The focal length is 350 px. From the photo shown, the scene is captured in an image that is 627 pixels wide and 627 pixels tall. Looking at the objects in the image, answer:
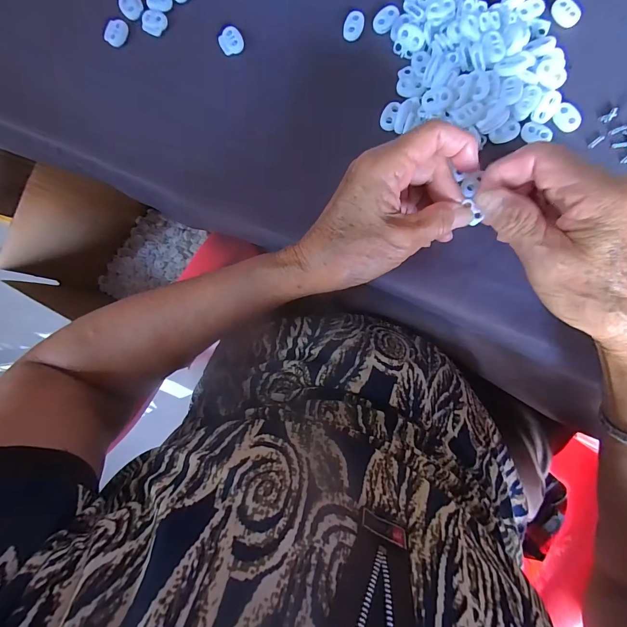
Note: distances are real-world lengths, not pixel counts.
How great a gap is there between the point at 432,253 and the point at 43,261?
0.717 meters

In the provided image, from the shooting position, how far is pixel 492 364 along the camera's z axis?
1.067ft

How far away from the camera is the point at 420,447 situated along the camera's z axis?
0.775 ft

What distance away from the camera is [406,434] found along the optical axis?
0.238 m

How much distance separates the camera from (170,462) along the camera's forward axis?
0.187 metres

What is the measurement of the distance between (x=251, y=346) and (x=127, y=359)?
0.108 metres

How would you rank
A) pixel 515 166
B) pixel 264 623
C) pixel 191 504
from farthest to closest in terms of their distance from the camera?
pixel 515 166
pixel 191 504
pixel 264 623

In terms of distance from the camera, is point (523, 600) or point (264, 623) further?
point (523, 600)

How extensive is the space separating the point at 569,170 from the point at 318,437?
0.203 m

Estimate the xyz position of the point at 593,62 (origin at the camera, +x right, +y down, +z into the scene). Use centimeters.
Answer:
(21.5, -19.3, 26.6)

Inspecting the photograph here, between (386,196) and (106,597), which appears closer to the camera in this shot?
(106,597)

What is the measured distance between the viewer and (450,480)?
8.71 inches

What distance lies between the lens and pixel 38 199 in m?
0.614

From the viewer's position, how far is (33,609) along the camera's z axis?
0.129 meters

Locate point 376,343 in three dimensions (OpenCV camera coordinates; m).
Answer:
(0.054, 0.025, 0.293)

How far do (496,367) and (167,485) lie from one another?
290 millimetres

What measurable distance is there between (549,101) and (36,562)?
40.7cm

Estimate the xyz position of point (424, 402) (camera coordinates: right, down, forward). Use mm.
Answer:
(84, 67, 260)

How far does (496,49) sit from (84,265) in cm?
79.6

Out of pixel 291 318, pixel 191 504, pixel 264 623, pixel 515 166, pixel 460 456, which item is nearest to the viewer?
pixel 264 623

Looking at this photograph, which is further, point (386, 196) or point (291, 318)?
point (291, 318)

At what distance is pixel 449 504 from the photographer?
208 millimetres

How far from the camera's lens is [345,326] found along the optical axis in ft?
1.029
